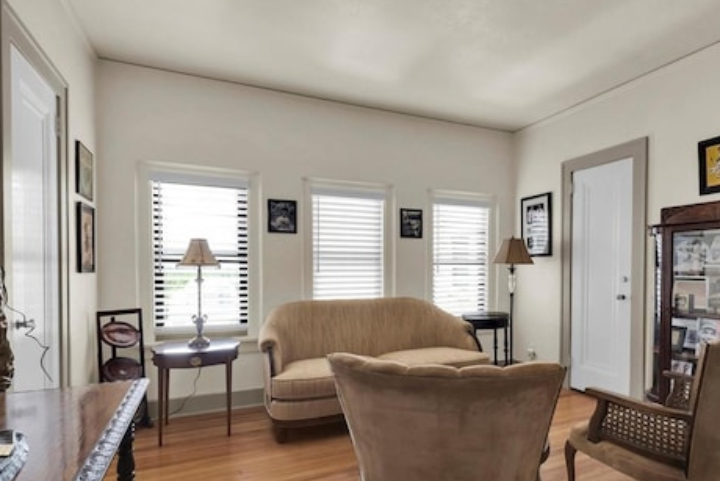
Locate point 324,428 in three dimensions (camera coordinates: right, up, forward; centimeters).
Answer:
(-26, -146, 333)

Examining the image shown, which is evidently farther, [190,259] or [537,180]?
[537,180]

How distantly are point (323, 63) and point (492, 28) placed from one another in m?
1.31

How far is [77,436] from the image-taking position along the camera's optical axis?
117cm

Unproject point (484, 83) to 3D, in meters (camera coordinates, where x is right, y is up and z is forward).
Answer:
(1.10, 1.34, 3.81)

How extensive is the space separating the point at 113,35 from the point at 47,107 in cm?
95

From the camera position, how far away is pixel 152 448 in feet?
10.0

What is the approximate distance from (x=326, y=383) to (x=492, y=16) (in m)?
2.68

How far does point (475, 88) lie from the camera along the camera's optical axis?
12.8 feet

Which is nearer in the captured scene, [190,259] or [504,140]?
[190,259]

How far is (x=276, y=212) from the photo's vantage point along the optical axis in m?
4.09

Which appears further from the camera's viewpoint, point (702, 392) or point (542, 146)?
point (542, 146)

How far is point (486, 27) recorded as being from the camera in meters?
2.93

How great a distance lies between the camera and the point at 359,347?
12.9 ft

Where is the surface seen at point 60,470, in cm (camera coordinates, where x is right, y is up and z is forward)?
(-63, -50, 98)

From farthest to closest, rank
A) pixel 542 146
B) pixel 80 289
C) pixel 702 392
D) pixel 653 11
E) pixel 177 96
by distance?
1. pixel 542 146
2. pixel 177 96
3. pixel 80 289
4. pixel 653 11
5. pixel 702 392

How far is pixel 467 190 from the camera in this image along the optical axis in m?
4.81

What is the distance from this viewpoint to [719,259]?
2601 millimetres

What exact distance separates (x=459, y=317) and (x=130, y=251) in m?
3.02

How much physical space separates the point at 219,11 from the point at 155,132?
1.28 metres

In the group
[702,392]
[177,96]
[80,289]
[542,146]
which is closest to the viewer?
[702,392]

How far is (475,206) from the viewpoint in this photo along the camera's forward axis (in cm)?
492

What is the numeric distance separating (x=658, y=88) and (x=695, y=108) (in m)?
0.39
